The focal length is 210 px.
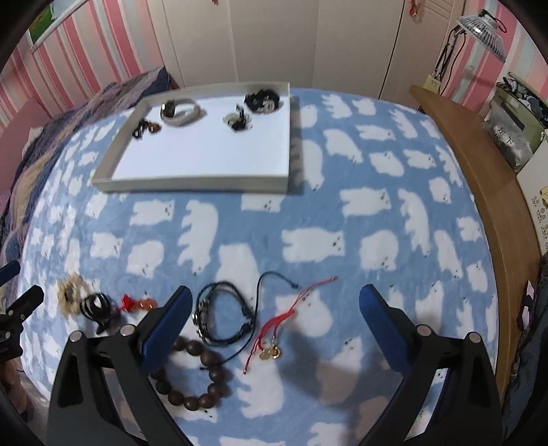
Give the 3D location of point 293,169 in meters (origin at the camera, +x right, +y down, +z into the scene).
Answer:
(0.025, -0.077, 0.287)

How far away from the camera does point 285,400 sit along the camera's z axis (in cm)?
16.6

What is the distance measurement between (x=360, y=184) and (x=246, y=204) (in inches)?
6.28

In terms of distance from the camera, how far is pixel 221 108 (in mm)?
350

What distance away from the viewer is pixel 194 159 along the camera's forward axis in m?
0.296

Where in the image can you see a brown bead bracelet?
(202, 374)

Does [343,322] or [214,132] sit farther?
[214,132]

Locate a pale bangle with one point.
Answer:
(181, 112)

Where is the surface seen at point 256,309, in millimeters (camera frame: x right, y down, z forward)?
(-19, 88, 208)

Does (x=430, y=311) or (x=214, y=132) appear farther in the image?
(x=214, y=132)

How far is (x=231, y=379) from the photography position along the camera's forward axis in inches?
6.95

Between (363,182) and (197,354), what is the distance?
0.980ft

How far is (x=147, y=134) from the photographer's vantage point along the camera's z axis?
0.329 metres

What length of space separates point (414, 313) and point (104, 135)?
2.225 feet

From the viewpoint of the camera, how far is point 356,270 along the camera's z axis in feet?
0.741

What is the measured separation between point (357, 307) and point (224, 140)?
0.994 ft

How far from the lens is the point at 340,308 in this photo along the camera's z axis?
20.9 centimetres

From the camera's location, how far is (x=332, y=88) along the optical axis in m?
0.957

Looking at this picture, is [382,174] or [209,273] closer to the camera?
[209,273]

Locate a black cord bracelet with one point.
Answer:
(222, 312)

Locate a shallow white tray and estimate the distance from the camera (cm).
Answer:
(191, 183), 25.3 cm

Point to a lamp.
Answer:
(482,31)
